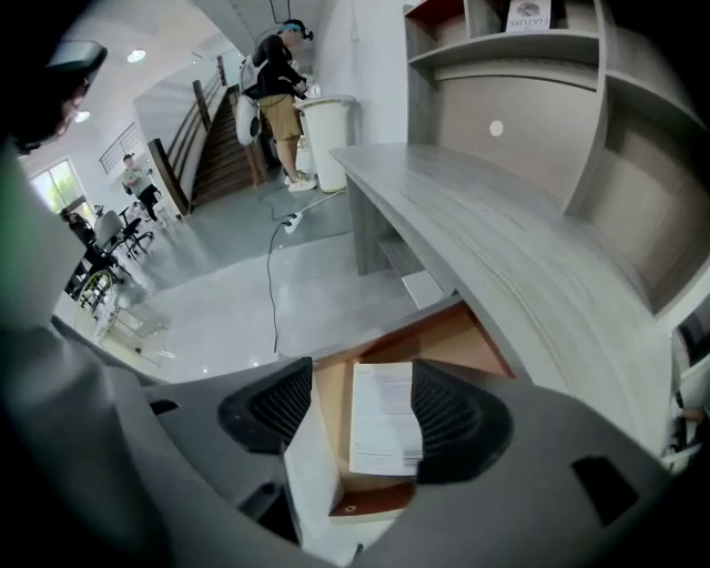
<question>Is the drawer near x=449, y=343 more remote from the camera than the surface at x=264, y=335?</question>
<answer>nope</answer>
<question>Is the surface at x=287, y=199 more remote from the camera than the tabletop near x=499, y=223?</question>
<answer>yep</answer>
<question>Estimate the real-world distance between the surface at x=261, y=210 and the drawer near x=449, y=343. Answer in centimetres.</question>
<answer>I get 172.6 centimetres.</answer>
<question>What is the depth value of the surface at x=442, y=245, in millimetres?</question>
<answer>It's 131 millimetres away.</answer>
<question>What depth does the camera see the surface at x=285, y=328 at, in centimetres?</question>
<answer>90.1 centimetres, roughly.</answer>
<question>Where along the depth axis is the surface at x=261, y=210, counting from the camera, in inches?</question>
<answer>Around 53.9 inches.</answer>
